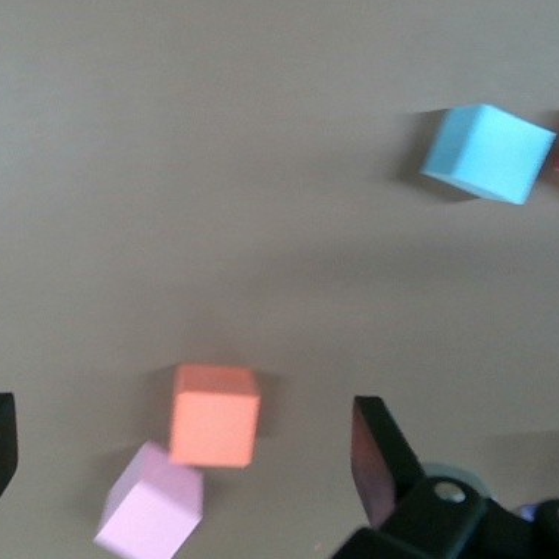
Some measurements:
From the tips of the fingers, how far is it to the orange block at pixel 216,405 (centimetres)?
roughly 29.6 cm
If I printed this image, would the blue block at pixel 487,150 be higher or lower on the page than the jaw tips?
higher
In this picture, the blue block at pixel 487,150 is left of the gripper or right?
right
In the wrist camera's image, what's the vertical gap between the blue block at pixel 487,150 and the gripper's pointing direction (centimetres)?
8.5 cm up
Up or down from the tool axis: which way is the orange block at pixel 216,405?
down
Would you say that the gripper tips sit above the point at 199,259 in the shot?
no
